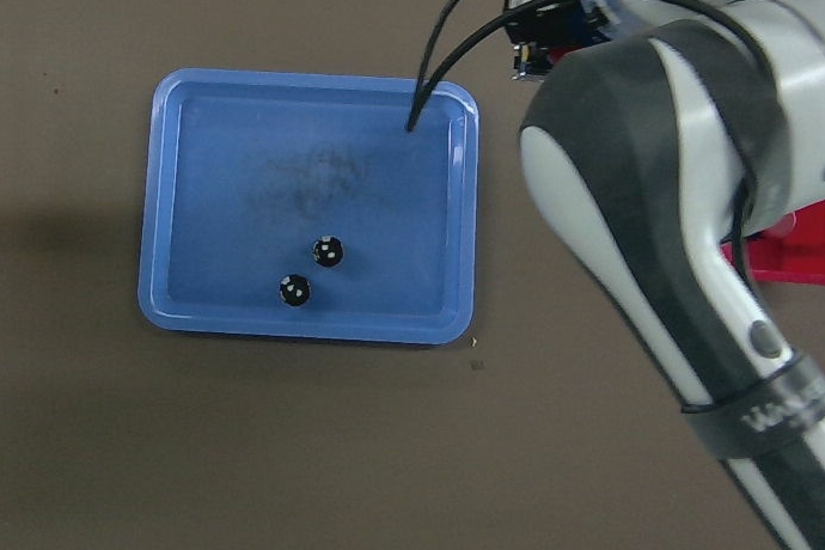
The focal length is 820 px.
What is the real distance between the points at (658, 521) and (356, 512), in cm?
29.9
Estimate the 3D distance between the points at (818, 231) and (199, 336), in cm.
61.8
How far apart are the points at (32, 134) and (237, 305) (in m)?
0.281
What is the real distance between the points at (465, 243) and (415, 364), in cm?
13.4
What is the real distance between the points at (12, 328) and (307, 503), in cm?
34.8
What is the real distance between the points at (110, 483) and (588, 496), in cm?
47.7
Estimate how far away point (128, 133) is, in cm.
86.1
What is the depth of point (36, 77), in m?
0.871
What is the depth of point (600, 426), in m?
0.822
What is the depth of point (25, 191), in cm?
85.2
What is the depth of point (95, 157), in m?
0.856
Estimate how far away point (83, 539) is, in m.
0.814
